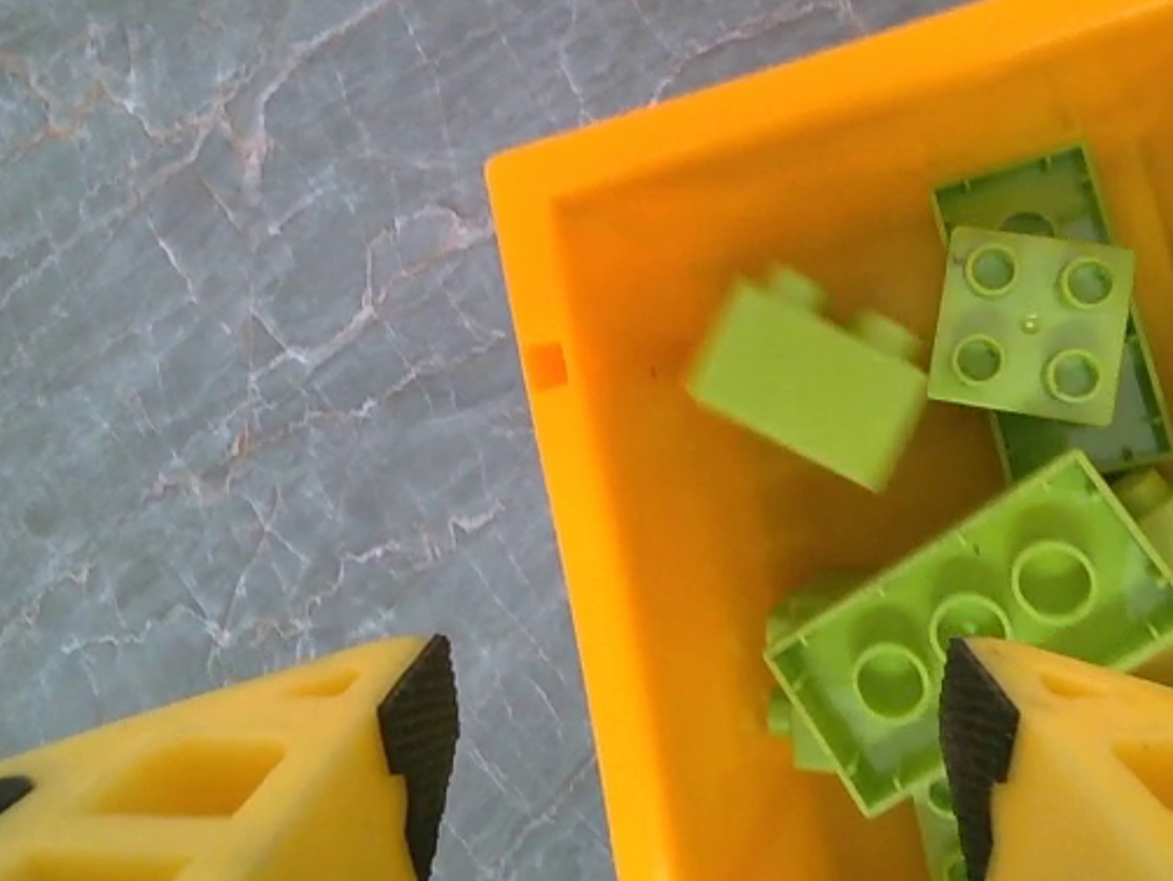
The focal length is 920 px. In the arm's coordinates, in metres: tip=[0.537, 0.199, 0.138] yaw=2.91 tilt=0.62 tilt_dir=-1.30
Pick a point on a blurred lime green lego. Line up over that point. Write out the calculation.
Blurred lime green lego: pixel (807, 382)
Where the gripper would land: (862, 535)
Gap right in the image ≈ 0.002 m
Gap up in the image ≈ 0.031 m
Image right, in the arm's axes = (cos(yaw), sin(yaw)) = (cos(2.91), sin(2.91)) = (-0.973, 0.230)
Image up, in the arm's axes = (-sin(yaw), cos(yaw)) = (-0.230, -0.973)
Move = gap right × image right + gap up × image up = 0.002 × (-0.973, 0.230) + 0.031 × (-0.230, -0.973) = (-0.009, -0.030) m
New position = tip + move = (0.537, 0.199) + (-0.009, -0.030) = (0.528, 0.169) m
Length of the move = √((-0.009)² + (-0.030)²) = 0.031 m
Already lined up (within 0.02 m)? 0.031 ≥ 0.02, so no
